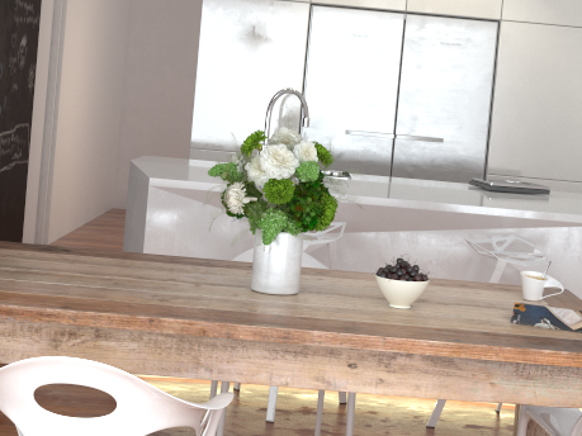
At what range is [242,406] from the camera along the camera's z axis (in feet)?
15.1

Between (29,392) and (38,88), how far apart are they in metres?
6.05

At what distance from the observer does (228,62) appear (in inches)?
259

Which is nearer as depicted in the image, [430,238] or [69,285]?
[69,285]

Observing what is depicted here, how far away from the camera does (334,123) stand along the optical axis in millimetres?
6628

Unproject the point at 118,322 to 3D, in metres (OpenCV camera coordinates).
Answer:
(-0.39, 0.24, 2.59)

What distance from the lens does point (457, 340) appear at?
2.61m

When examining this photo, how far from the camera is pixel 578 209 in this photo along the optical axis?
4.89 m

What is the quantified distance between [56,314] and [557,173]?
4586 mm

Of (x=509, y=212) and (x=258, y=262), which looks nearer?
(x=258, y=262)

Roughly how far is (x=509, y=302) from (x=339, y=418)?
152 centimetres

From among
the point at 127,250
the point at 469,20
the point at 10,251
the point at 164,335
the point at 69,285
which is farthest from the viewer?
the point at 469,20

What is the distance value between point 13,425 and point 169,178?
3.98 feet

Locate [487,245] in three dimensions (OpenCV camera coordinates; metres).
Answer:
(0.84, 0.12, 4.80)

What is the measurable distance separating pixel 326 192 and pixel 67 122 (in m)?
6.03

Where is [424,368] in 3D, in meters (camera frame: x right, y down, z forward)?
(0.31, 0.35, 2.64)

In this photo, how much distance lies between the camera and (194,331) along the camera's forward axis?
259 centimetres

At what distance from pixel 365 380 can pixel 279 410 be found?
6.59 ft

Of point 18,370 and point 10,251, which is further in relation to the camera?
point 10,251

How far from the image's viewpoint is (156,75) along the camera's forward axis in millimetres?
11175

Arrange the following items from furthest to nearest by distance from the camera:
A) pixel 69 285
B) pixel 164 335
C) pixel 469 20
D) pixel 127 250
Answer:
1. pixel 469 20
2. pixel 127 250
3. pixel 69 285
4. pixel 164 335

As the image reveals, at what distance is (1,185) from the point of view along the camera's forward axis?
6994 millimetres

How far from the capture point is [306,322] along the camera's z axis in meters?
2.67
